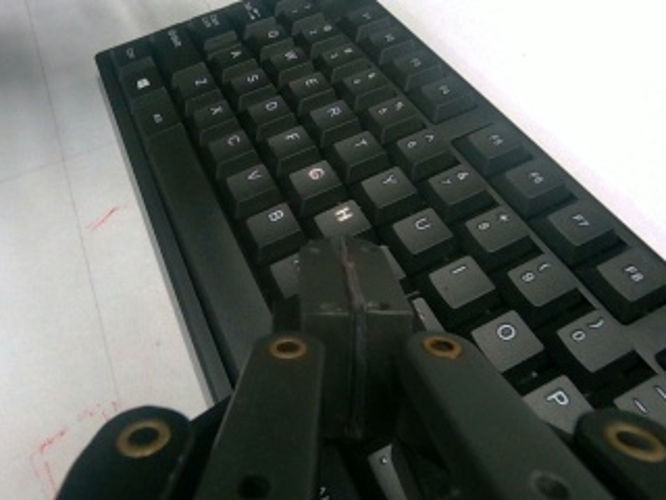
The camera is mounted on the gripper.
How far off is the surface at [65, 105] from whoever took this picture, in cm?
19.8cm

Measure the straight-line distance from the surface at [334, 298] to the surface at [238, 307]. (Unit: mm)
55mm

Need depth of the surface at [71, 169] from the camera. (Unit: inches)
7.0in

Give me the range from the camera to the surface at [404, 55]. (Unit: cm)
17.9cm

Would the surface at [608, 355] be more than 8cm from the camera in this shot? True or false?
True

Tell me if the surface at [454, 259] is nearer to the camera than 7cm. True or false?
False

